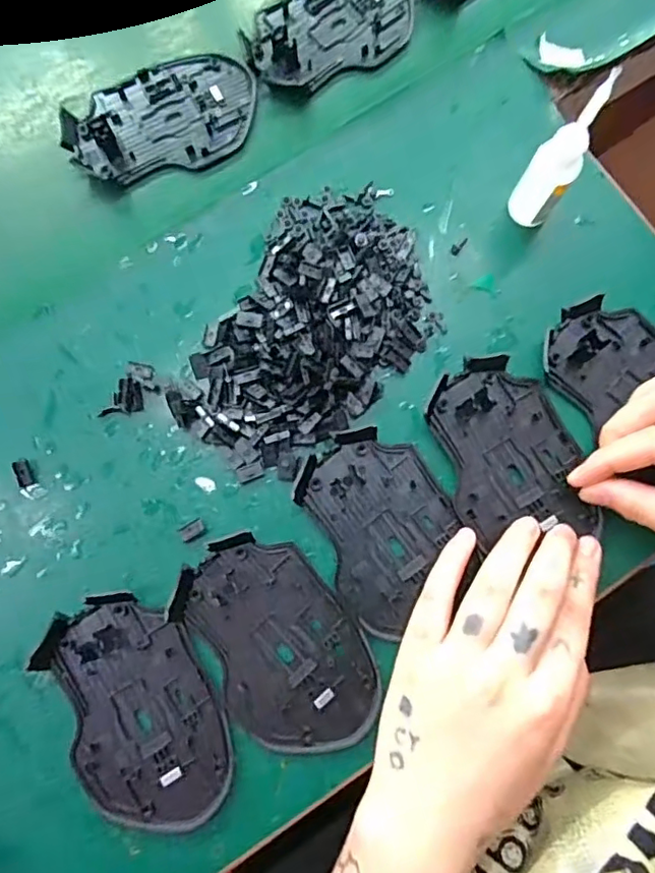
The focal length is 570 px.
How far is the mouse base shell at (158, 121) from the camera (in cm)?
34.0
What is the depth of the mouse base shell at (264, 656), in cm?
28.2
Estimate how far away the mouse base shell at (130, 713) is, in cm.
27.7
